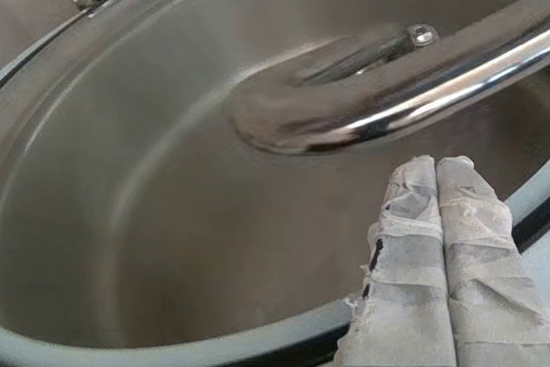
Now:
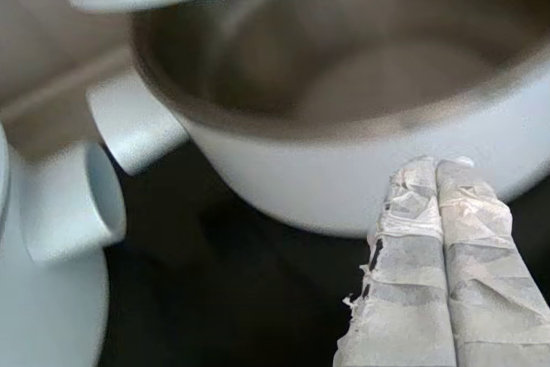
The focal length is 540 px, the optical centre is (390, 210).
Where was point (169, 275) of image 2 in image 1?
out of view
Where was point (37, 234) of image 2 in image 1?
out of view
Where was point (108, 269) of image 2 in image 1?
out of view
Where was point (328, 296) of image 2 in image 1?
out of view
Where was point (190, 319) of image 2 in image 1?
out of view
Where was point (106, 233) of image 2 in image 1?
out of view
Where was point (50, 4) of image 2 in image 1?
out of view
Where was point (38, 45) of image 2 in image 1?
out of view
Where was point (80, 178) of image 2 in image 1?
out of view
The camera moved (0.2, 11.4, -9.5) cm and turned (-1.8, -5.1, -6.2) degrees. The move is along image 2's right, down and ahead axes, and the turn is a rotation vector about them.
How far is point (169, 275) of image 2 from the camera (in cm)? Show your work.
Match in image 1: out of view, so can't triangulate
Estimated depth ≈ 35.8 cm
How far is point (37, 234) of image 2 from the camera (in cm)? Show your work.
Match in image 1: out of view, so can't triangulate
Estimated depth ≈ 28.9 cm
